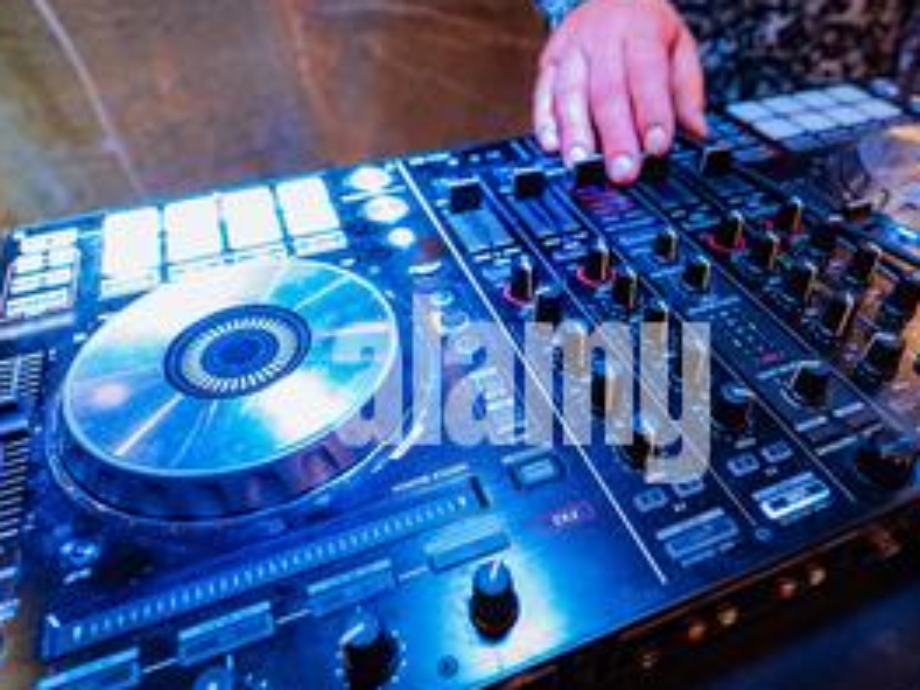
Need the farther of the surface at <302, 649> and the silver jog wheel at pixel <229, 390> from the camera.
the silver jog wheel at pixel <229, 390>
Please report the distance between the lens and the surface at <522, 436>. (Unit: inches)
12.0 inches
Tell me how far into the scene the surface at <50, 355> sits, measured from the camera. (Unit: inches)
13.2 inches
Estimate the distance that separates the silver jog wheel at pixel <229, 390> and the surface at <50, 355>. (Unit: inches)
3.5 inches
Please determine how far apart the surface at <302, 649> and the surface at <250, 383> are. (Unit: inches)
4.2 inches
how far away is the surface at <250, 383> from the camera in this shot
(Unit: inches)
12.2 inches
